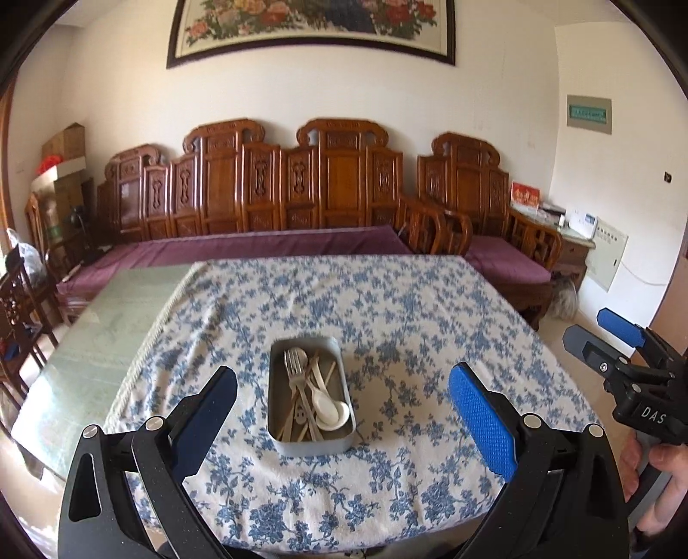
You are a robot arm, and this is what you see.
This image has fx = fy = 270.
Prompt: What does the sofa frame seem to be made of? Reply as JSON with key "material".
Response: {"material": "wood"}

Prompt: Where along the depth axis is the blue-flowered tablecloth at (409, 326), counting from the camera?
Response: About 598 millimetres.

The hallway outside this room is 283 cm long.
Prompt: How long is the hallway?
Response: The hallway is 283 cm long.

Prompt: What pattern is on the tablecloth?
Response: The tablecloth has a blue floral pattern on a pale background.

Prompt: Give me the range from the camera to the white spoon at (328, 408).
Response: Approximately 381 millimetres.

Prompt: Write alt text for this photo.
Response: A tray of utensils sits on a covered table in a living room, with grippers in the foreground and carved furniture behind.

